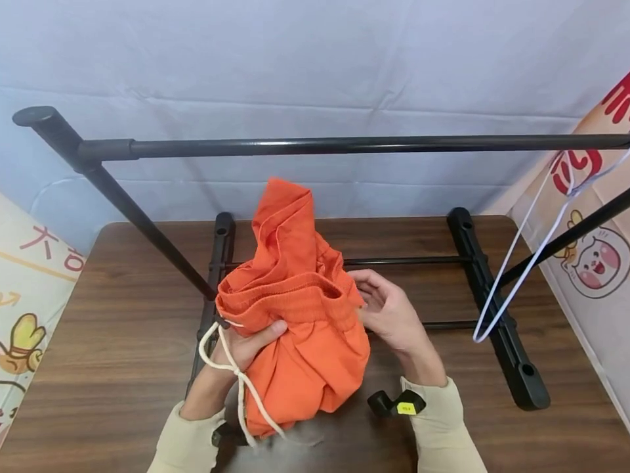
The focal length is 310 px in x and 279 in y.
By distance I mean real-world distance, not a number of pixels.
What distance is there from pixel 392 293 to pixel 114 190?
343 mm

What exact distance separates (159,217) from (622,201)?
860 millimetres

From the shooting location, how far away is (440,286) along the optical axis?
0.67 metres

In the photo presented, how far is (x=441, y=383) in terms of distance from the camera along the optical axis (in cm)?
38.2

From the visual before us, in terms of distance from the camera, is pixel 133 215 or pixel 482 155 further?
pixel 482 155

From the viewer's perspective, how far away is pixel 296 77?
429 millimetres

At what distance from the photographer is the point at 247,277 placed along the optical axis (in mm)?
317

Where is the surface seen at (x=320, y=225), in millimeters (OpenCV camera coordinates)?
(14, -30, 769)

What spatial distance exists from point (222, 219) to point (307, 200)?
435mm

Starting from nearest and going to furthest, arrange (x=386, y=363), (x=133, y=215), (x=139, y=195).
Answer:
(x=133, y=215) < (x=386, y=363) < (x=139, y=195)

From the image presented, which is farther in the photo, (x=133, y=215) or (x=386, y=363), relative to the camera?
(x=386, y=363)

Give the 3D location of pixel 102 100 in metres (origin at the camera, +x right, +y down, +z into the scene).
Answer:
(-0.309, -0.219, 0.459)

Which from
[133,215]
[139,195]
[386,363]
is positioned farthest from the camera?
[139,195]

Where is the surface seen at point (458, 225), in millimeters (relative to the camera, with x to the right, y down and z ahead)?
(332, -29, 720)

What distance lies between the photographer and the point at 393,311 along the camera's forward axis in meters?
0.39

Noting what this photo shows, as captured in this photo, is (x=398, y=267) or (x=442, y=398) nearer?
(x=442, y=398)

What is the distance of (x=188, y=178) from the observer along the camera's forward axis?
2.040ft

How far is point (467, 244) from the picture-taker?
2.263ft

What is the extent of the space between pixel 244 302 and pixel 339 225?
0.47 m

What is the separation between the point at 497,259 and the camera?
712 mm

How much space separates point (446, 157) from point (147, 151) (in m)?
0.51

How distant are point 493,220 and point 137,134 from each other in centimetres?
78.5

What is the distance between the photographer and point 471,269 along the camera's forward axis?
0.66m
